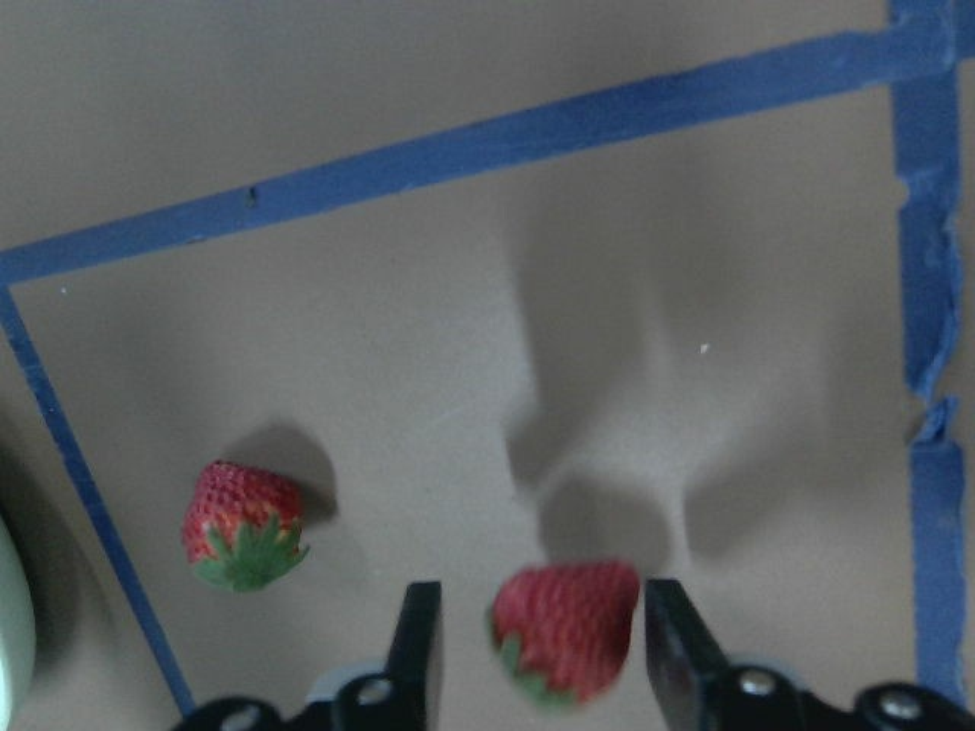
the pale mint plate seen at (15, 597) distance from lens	23.3 centimetres
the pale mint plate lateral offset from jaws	left by 17.0 centimetres
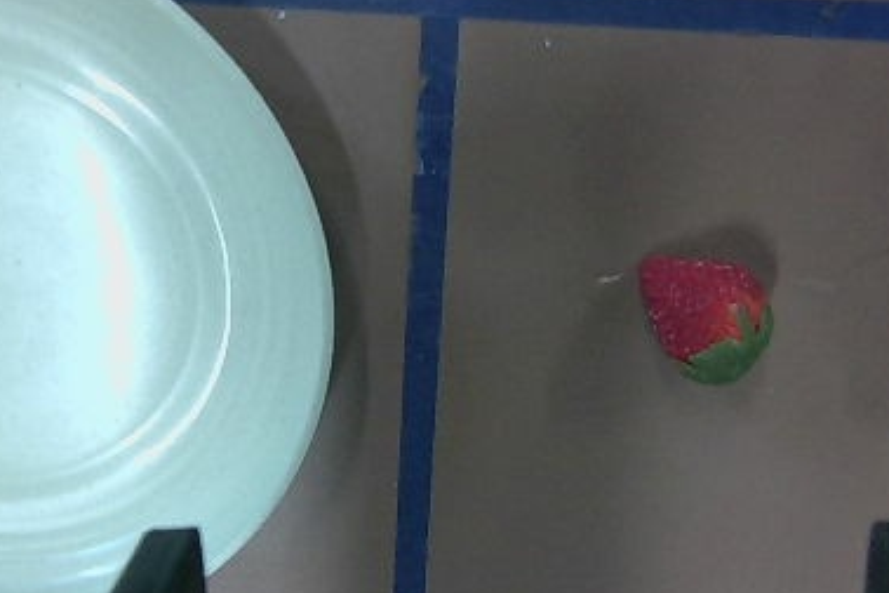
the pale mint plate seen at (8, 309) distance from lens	29.4 centimetres
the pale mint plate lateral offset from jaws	left by 13.4 centimetres
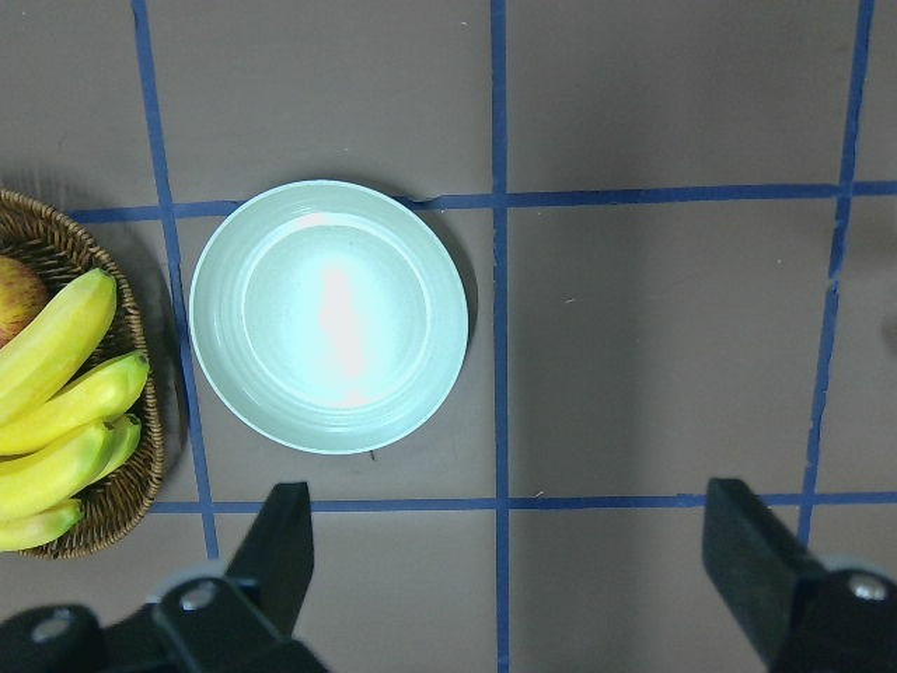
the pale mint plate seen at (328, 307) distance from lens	47.5 centimetres
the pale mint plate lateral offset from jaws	left by 11.4 centimetres
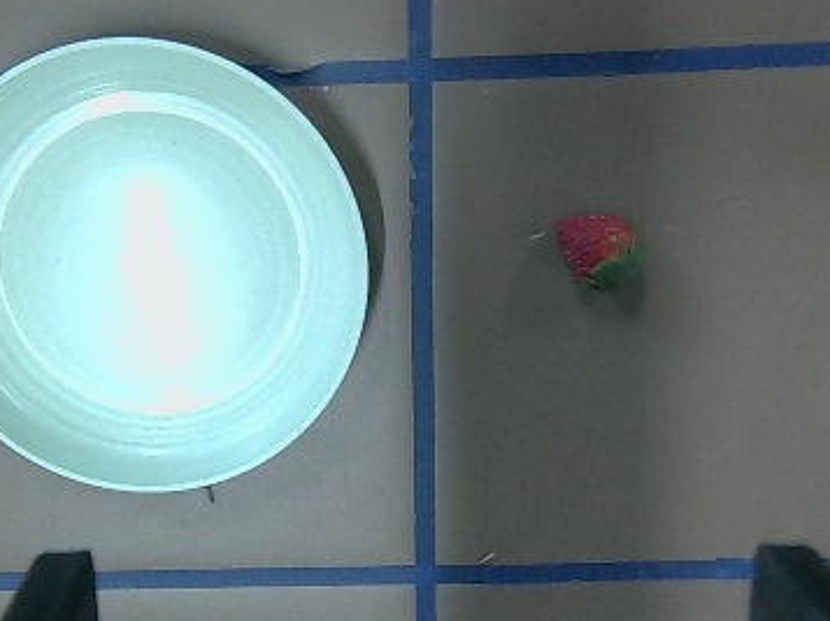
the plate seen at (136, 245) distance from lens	47.7 centimetres
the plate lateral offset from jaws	left by 11.0 centimetres
